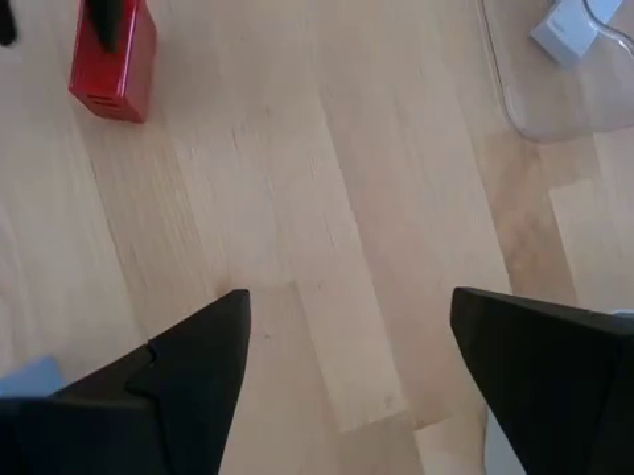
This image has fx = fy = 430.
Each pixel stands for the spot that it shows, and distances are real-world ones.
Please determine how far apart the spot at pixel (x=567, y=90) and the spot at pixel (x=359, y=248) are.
193 mm
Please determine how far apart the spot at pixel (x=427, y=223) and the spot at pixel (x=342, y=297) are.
74 mm
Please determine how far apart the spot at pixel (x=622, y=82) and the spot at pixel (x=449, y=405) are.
267 mm
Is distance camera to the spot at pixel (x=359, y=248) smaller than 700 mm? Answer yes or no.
yes
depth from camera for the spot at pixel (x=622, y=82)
315 mm
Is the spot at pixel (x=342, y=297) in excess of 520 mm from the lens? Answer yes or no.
no
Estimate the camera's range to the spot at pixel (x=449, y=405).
280 mm
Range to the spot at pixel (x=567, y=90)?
306 mm
